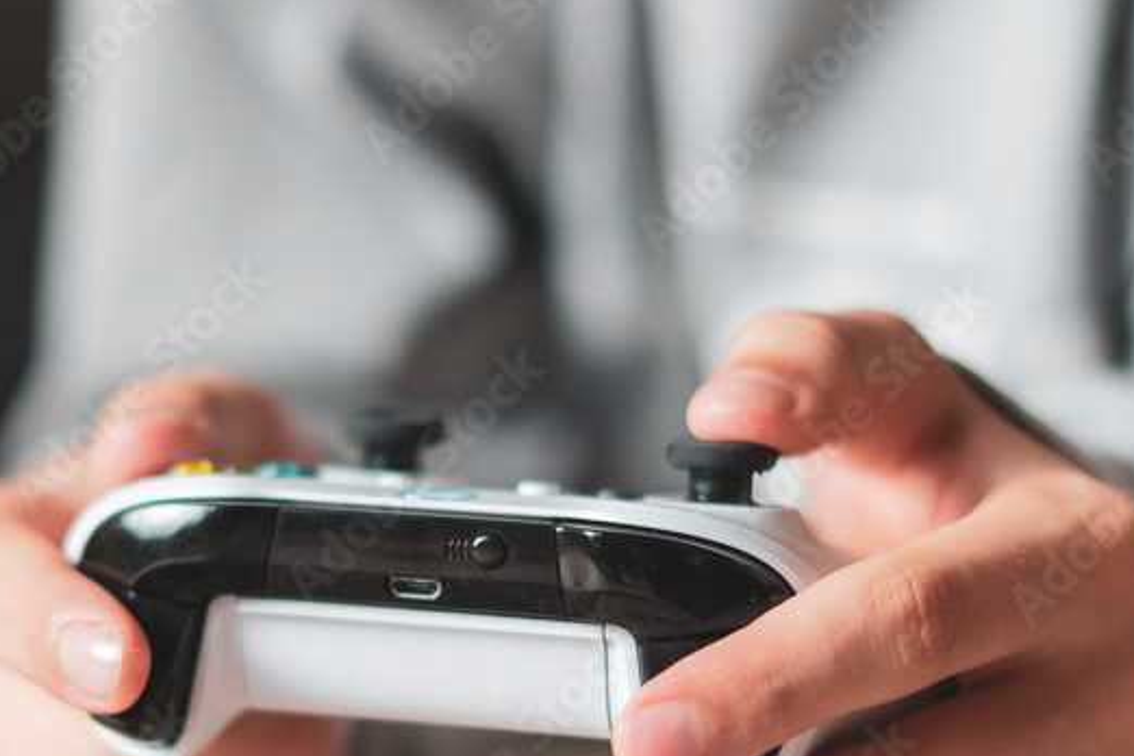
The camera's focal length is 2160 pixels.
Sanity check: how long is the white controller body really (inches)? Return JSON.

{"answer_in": 6}

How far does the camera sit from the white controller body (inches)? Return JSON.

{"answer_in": 16}

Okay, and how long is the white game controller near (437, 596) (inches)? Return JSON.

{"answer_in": 5}

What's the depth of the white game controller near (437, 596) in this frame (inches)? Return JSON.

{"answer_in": 15}

